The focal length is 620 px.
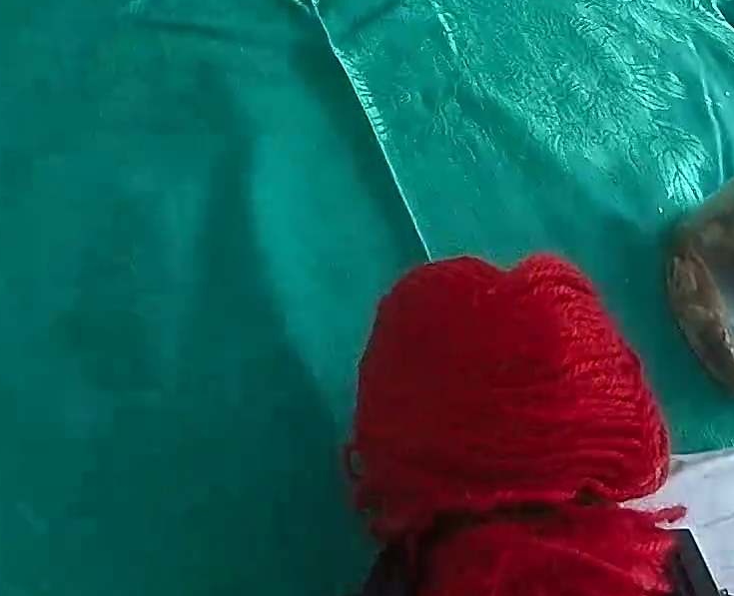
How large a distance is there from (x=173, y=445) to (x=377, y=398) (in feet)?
0.20

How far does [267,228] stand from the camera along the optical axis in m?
0.17

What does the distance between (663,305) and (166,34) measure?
19.0 cm

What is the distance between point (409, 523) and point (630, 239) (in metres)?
0.13

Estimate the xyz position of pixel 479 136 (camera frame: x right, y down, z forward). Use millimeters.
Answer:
(34, -53, 193)

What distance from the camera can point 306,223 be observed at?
6.67 inches

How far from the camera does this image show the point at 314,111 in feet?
0.61

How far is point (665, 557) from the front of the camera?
0.09 meters

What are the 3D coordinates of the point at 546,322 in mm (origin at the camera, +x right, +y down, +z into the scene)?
(30, 4, 99)

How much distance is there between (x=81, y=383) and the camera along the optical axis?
142 millimetres

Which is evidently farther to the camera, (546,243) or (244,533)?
(546,243)

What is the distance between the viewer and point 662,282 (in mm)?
185

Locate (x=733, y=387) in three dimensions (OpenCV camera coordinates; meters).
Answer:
(0.117, 0.027, 0.171)

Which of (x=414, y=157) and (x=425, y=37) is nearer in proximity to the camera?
(x=414, y=157)

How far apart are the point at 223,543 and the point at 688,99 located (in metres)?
0.24

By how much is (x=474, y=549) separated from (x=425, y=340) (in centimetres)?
3.7

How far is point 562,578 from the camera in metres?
0.08

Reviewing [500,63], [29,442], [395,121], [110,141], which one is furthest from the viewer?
[500,63]

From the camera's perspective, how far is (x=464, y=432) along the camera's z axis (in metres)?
0.10

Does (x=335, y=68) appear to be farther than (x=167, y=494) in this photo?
Yes

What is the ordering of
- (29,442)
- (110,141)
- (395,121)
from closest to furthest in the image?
(29,442) → (110,141) → (395,121)

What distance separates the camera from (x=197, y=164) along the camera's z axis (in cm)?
17.1

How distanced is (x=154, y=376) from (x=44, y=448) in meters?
0.03
